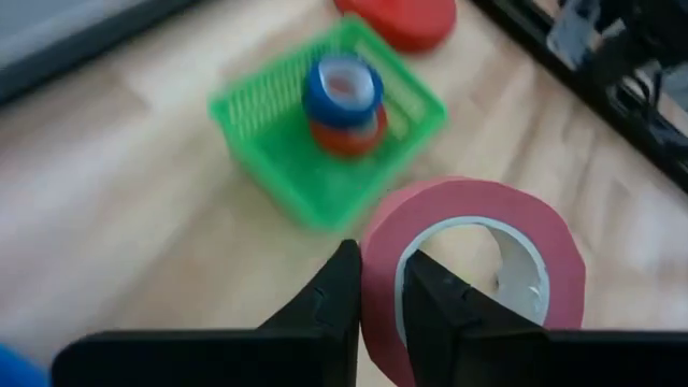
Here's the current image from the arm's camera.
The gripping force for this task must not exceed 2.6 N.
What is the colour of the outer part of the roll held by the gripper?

The outer part of the roll is pink.

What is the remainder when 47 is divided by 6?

The remainder is 5.

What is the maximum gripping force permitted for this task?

2.6 N

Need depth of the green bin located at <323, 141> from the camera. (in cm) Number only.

31.5

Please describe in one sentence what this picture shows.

A black gripper holds a pink roll of tape above a pale, wood-like surface, on which a green basket contains a blue roll and a red or orange one.

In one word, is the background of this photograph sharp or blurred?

Blurred

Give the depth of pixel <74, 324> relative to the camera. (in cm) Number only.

22.8

